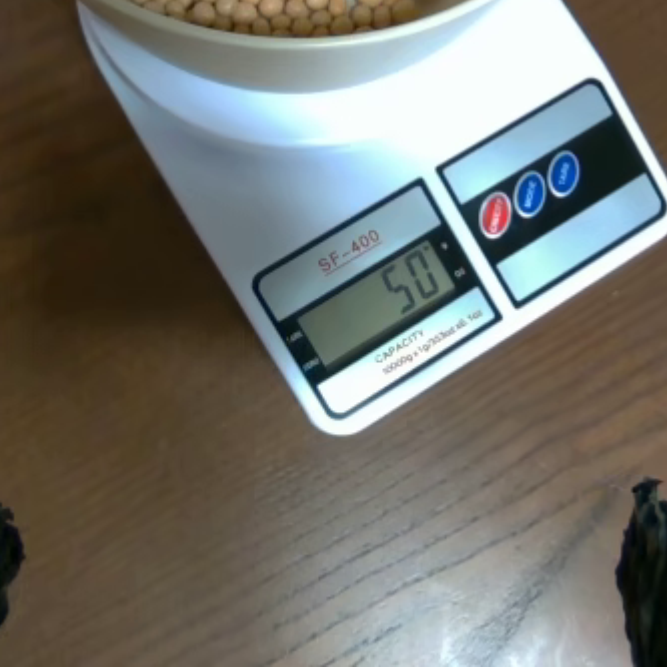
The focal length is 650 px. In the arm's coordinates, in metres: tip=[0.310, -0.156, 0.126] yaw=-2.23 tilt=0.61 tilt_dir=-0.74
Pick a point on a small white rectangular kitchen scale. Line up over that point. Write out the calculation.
Small white rectangular kitchen scale: at (197, 117)
Spot straight below the gripper: (298, 460)
Gap right in the image ≈ -0.034 m
Gap up in the image ≈ 0.106 m
Image right, in the arm's axes = (cos(yaw), sin(yaw)) = (cos(-2.23), sin(-2.23)) = (-0.612, -0.790)
Image up, in the arm's axes = (-sin(yaw), cos(yaw)) = (0.790, -0.612)
Move = gap right · image right + gap up · image up = -0.034 · (-0.612, -0.790) + 0.106 · (0.790, -0.612) = (0.105, -0.038) m
New position = tip + move = (0.310, -0.156) + (0.105, -0.038) = (0.415, -0.194) m
Length of the move = √(0.105² + (-0.038)²) = 0.112 m
Lined up already (within 0.02 m)? 0.112 ≥ 0.02, so no
